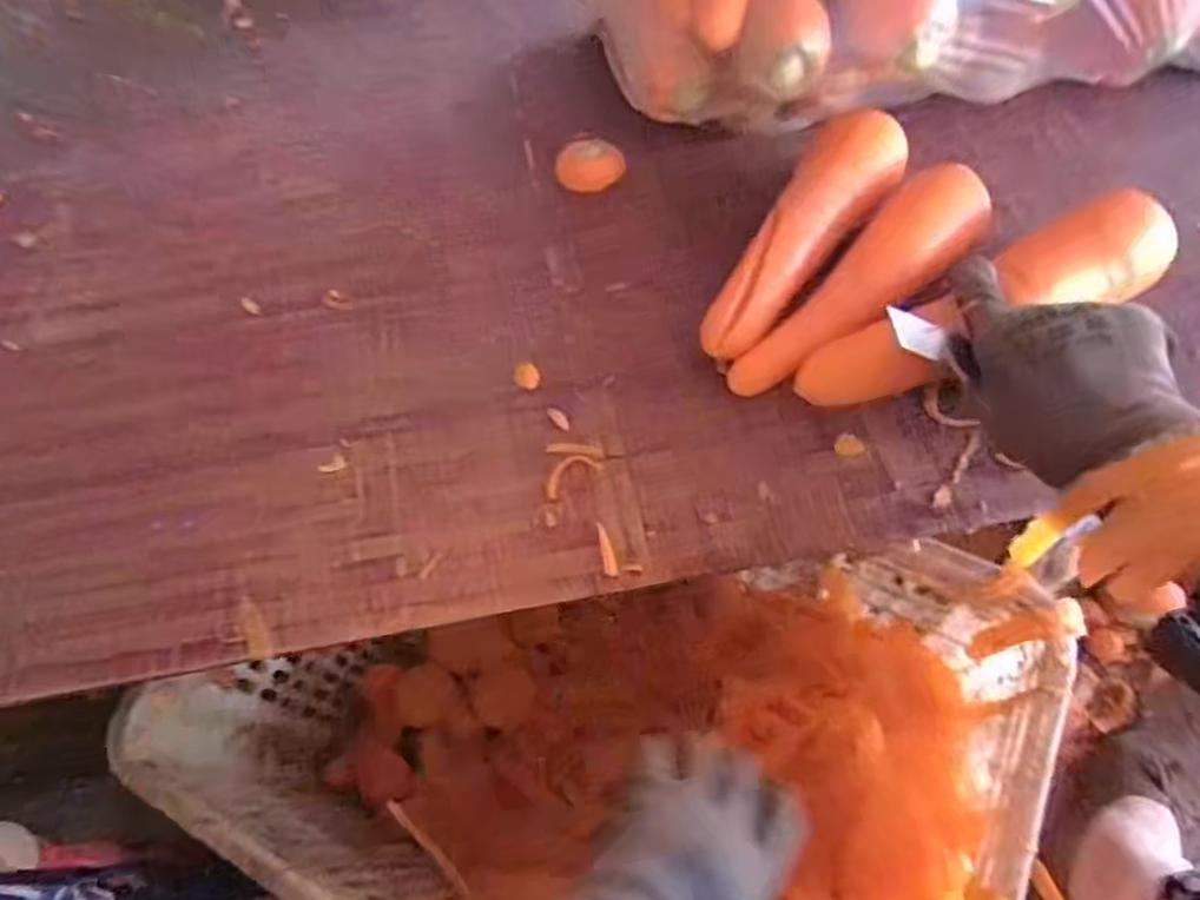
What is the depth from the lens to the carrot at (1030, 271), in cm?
44.1
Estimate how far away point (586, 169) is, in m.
0.564
